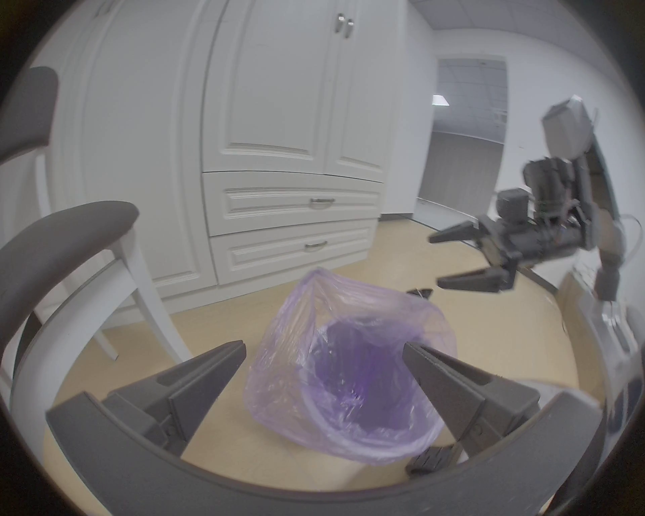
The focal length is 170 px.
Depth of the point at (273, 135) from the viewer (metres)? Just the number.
0.432

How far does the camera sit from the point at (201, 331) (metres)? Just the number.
0.463

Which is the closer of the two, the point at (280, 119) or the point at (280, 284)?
point at (280, 119)

